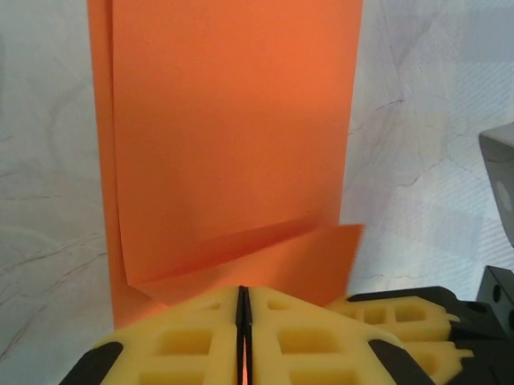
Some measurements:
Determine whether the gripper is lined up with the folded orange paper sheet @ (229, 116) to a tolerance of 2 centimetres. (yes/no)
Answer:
No
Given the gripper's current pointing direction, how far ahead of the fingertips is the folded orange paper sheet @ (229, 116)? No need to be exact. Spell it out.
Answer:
Three centimetres
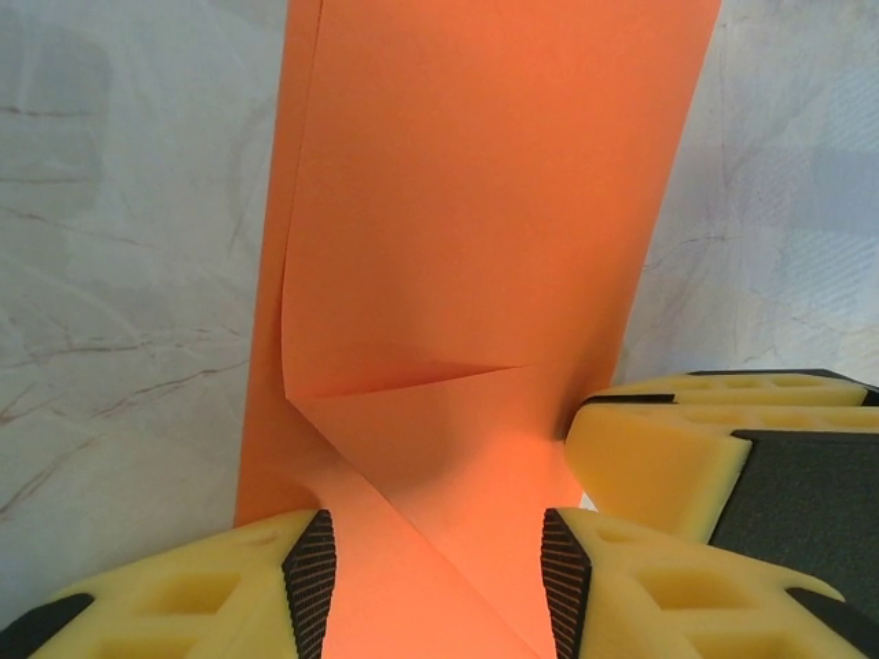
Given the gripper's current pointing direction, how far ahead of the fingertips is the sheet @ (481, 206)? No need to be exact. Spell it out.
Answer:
Three centimetres
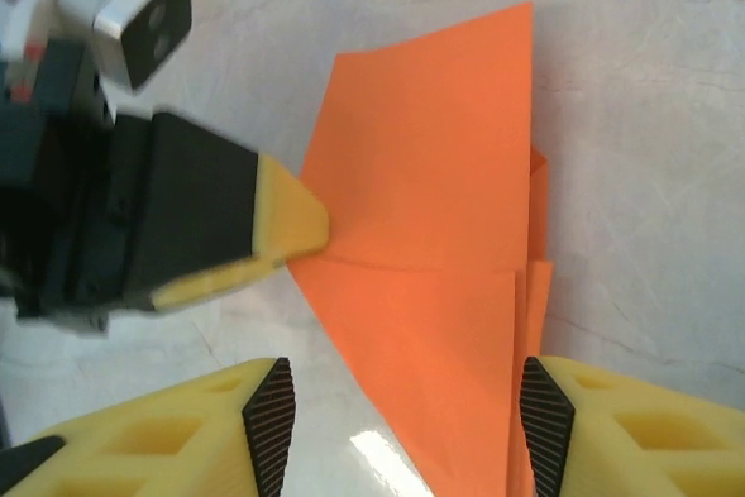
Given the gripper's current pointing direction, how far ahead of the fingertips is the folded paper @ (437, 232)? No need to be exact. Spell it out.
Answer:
Nine centimetres
